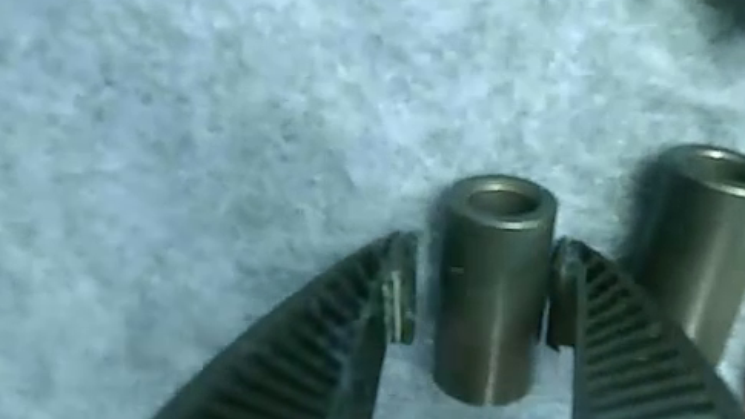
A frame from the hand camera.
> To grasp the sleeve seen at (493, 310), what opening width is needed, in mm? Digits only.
18
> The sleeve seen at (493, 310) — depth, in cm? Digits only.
10.7
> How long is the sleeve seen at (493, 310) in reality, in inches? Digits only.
1.5
